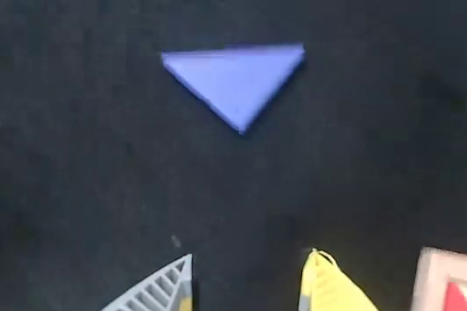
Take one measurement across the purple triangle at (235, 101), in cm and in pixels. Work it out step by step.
True span ~ 4.0 cm
Edges: (232, 48), (238, 132)
Apparent span = sqrt((238 - 232)**2 + (132 - 48)**2) = 84 px
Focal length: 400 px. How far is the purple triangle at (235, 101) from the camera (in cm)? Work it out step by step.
Distance from the camera = focal length * true span / apparent span = 400 * 4.0 / 84 = 19.0 cm
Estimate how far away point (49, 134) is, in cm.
18.8
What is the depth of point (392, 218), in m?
0.188
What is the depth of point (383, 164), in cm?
18.9
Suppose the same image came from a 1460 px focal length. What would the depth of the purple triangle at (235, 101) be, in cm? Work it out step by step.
Distance from the camera = focal length * true span / apparent span = 1460 * 4.0 / 84 = 69.5 cm
